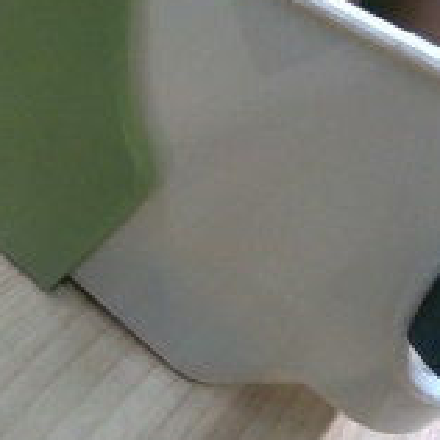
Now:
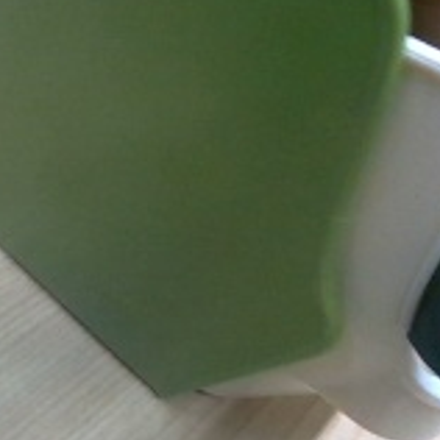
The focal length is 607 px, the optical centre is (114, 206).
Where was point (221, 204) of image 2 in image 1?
[43, 73]
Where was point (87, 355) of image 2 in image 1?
out of view
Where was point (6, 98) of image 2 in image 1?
out of view
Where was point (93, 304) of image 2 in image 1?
out of view
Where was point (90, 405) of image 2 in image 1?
out of view
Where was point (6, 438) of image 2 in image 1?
out of view
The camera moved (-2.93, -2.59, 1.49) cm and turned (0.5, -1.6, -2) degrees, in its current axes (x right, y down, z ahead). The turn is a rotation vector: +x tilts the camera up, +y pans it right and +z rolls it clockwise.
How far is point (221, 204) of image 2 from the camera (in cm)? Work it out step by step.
In image 1: (43, 73)
Lens distortion: small
Corrected for the turn = (43, 73) rotated by (-0.5, 1.6, 2) degrees = (65, 77)
Disparity in x = 65 − 221 = -156 px
Pixels from centre = 65 − 114 = -49 px
Depth = (focal length × move right − pixels from centre × move ahead) / disparity = (607 × (-2.93) − (-49) × 1.49) / (-156) = (-1778.51 − (-73.01)) / (-156) = -1705.5 / (-156) = 10.9 cm
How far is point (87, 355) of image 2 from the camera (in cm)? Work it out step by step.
In image 1: out of view, so can't triangulate
Depth ≈ 17.3 cm
